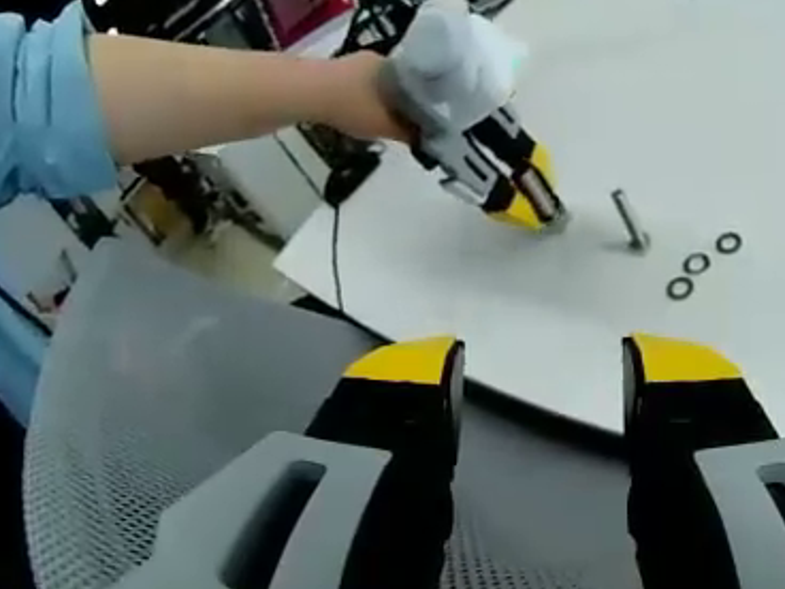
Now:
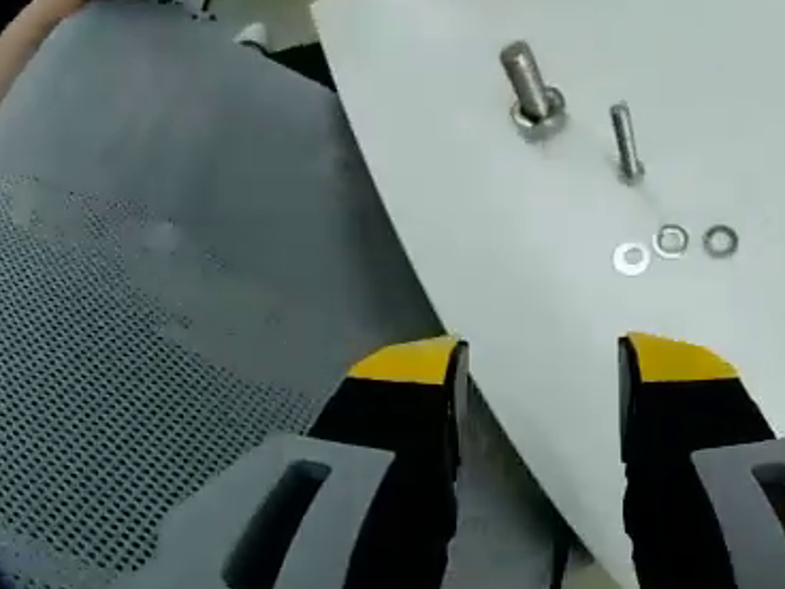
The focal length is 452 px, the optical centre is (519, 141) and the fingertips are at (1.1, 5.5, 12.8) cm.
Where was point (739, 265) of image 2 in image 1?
[748, 253]
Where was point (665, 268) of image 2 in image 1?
[705, 281]
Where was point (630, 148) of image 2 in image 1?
[634, 223]
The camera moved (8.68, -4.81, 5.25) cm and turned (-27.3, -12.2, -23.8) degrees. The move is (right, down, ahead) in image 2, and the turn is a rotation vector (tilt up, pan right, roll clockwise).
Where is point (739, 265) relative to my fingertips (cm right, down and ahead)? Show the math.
Match in image 1: (748, 253)
Lens distortion: too large to triangulate
Depth by eye ≈ 21.7 cm
Right of the camera ≈ 11.9 cm
Down from the camera ≈ 6.7 cm
Offset = (right, down, depth) − fingertips = (11.9, 6.7, 21.7) − (1.1, 5.5, 12.8) = (10.8, 1.2, 8.9) cm
Between the fingers? no
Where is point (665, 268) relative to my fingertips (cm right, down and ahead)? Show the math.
Match in image 1: (705, 281)
Lens distortion: too large to triangulate
Depth by eye ≈ 23.0 cm
Right of the camera ≈ 7.9 cm
Down from the camera ≈ 6.9 cm
Offset = (right, down, depth) − fingertips = (7.9, 6.9, 23.0) − (1.1, 5.5, 12.8) = (6.8, 1.4, 10.2) cm
Between the fingers? no
